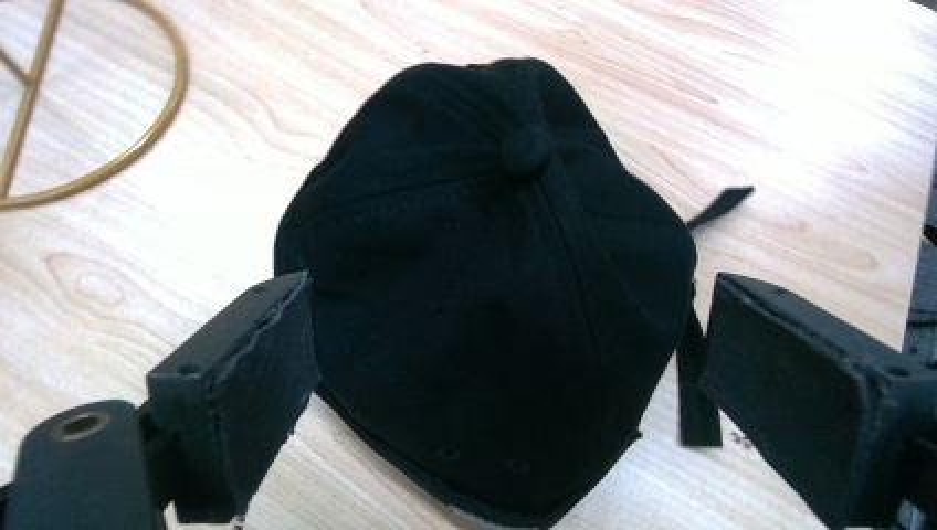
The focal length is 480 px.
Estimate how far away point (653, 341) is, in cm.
15.6
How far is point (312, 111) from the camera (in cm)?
27.6
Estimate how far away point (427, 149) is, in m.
0.164
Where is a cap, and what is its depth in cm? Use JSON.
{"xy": [487, 255], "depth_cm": 15.1}
